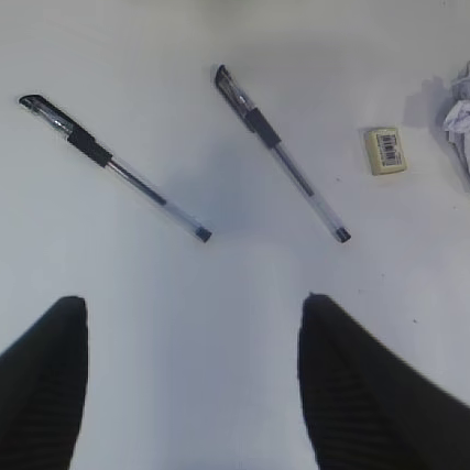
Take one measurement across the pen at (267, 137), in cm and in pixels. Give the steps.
True size ≈ 14.9 cm
Opposite edges: (215, 70), (347, 239)
Size in pixels = sqrt((347 - 215)^2 + (239 - 70)^2) = 214 px
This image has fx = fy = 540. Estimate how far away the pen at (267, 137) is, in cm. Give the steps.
Distance from the camera = focal length * true size / size in pixels = 540 * 14.9 / 214 = 37.6 cm
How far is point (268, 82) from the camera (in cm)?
39.3
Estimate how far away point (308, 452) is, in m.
0.348
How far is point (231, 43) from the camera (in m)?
0.392
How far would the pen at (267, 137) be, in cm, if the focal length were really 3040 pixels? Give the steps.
Distance from the camera = focal length * true size / size in pixels = 3040 * 14.9 / 214 = 211.7 cm
